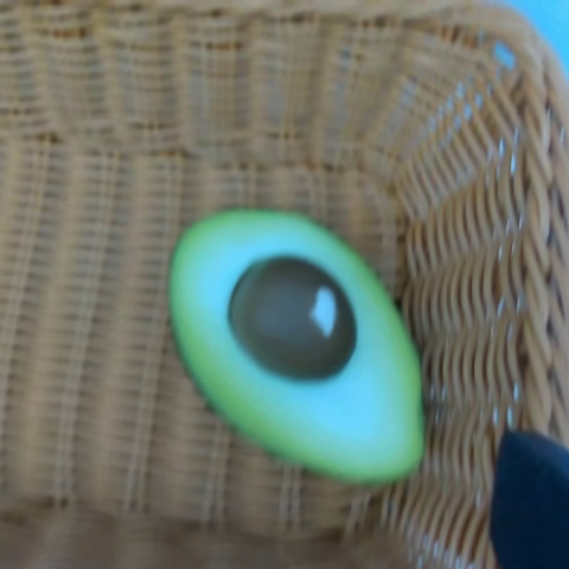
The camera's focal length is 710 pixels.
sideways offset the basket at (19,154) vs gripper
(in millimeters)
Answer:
I'd say 65 mm to the left.
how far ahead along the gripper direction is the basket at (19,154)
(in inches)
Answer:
It's 6.2 in.
